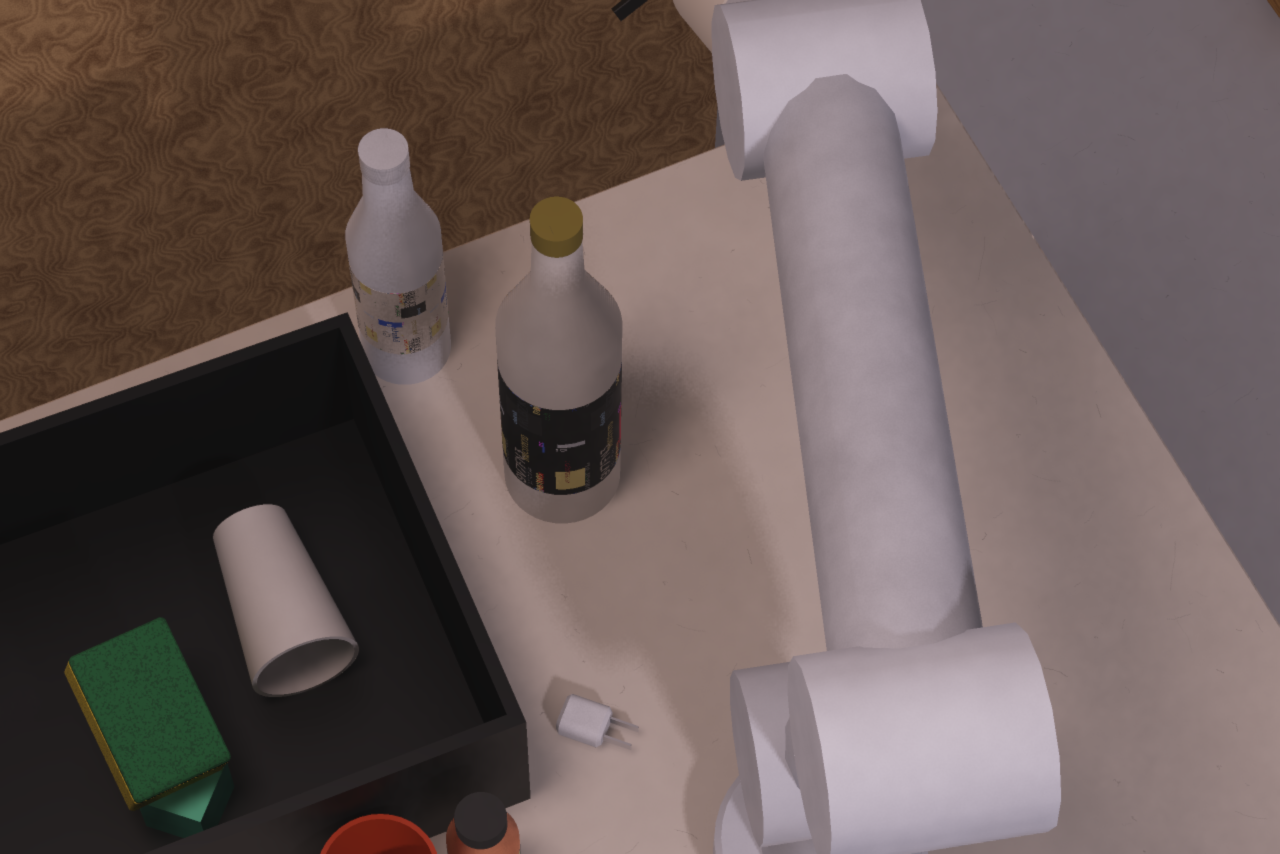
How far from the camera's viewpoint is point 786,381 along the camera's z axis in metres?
1.865

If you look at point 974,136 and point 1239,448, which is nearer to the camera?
point 1239,448

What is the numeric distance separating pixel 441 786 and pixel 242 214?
2.756ft

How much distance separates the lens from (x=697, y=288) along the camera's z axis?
1899mm

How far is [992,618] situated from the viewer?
1782mm

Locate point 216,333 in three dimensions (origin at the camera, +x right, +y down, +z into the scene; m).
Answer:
(-0.377, -0.083, 2.489)

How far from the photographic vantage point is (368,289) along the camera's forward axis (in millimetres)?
1763

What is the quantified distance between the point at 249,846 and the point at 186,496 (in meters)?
0.296

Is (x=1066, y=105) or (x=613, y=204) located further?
(x=1066, y=105)

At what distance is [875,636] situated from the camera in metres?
1.292

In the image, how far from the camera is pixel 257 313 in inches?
98.07

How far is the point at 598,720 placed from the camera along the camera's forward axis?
172.5cm

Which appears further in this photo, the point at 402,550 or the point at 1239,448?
the point at 1239,448

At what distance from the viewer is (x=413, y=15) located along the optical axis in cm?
223.1

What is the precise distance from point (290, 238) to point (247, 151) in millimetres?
147

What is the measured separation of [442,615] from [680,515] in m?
0.174

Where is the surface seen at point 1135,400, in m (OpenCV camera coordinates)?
(0.330, -0.018, 1.861)
